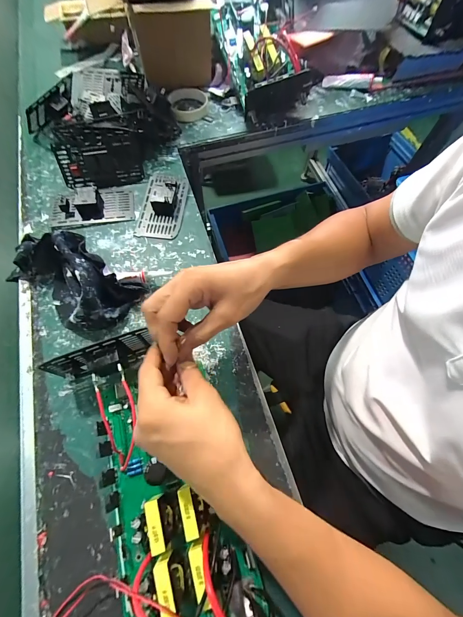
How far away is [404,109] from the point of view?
1.965 ft

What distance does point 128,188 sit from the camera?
0.47m

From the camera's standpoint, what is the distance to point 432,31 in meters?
0.55

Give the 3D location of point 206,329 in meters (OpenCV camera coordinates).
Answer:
(-0.023, 0.019, 0.241)

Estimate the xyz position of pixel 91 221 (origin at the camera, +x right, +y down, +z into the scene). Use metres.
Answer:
(-0.229, -0.141, 0.434)

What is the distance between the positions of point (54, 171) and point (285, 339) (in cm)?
54.2

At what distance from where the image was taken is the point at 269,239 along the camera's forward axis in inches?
43.78

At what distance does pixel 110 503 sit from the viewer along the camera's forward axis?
0.872 ft

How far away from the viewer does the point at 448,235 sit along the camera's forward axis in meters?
0.24

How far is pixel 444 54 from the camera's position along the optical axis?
1.841ft

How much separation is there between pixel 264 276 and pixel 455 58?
0.76 m

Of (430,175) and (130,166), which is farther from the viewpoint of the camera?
(130,166)

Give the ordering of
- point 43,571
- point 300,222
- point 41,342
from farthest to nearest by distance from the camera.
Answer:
point 300,222 → point 41,342 → point 43,571

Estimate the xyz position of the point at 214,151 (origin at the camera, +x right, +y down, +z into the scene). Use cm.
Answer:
(-3.5, -32.3, 54.7)

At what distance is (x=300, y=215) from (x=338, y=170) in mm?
432

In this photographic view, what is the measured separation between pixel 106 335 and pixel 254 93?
49.5 centimetres

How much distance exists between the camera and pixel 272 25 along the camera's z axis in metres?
0.53

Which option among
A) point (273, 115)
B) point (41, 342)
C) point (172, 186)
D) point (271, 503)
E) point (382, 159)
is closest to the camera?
point (271, 503)

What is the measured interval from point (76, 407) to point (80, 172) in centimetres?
37.7

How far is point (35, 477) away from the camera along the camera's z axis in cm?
29.9

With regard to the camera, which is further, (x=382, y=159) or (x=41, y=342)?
(x=382, y=159)

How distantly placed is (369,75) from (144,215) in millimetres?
578

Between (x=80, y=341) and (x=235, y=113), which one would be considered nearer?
(x=80, y=341)
